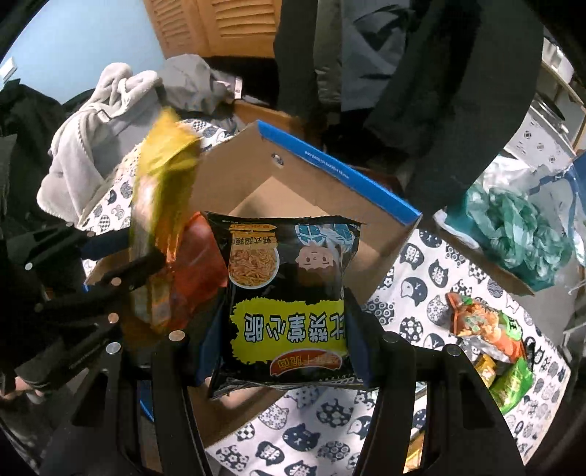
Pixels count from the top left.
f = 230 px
1. What depth does the camera see pixel (x=223, y=148) at? Answer in cm.
25.3
2. What distance separates pixel (x=289, y=419) from the camera? Answer in cm.
19.4
3. Hey, which is nearer the camera, pixel (x=471, y=279) or pixel (x=174, y=148)?
pixel (x=174, y=148)
4. How far into the scene is pixel (x=235, y=382), counting from the camera? Answer in cm.
8.4
5. Estimate the distance from the camera to pixel (x=140, y=266). Answer in cm.
13.4
6. the depth at pixel (x=368, y=350)? Answer in cm.
6.9
7. Distance from pixel (x=235, y=382) to pixel (x=471, y=279)? Answer in cm.
32.4
8. Calculate the distance from pixel (x=174, y=148) to pixel (x=289, y=419). Answer in cm.
27.9
